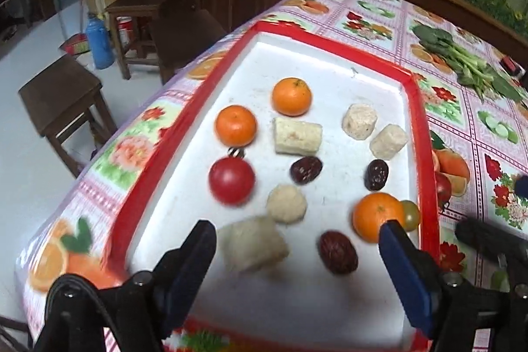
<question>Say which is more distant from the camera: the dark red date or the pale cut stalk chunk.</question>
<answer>The dark red date.</answer>
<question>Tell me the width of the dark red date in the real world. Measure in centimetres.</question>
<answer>Roughly 2.2 centimetres.</answer>
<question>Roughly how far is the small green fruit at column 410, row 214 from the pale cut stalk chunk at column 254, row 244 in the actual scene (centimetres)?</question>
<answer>Roughly 11.9 centimetres.</answer>
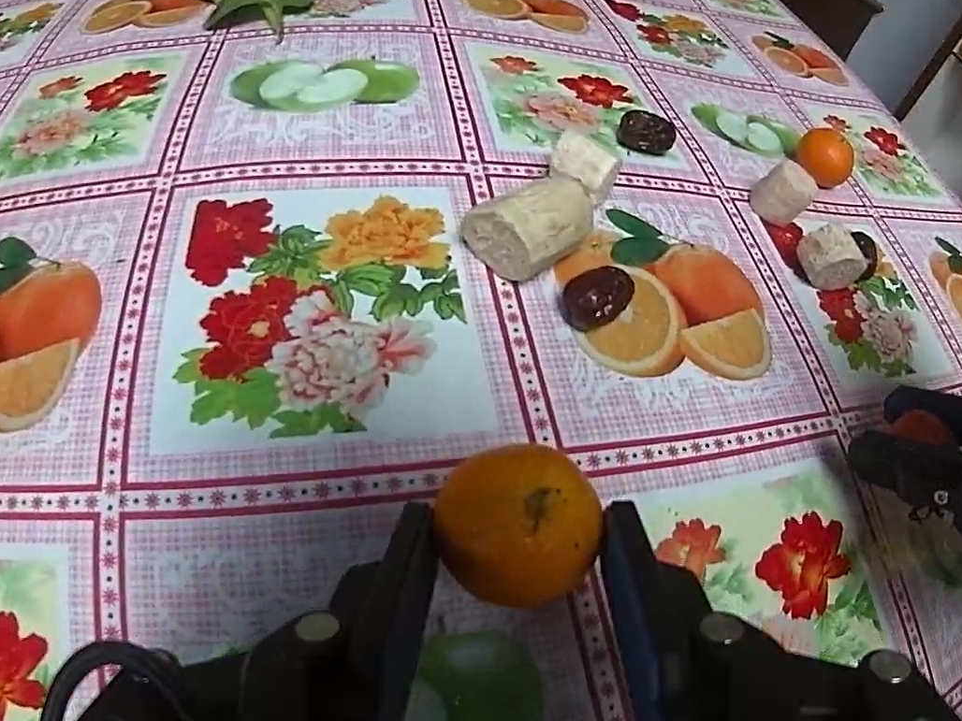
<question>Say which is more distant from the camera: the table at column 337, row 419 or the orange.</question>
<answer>The table.</answer>
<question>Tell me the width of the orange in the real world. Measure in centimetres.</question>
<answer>Roughly 3.3 centimetres.</answer>
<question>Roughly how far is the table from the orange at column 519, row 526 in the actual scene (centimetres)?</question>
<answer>Roughly 6.9 centimetres.</answer>
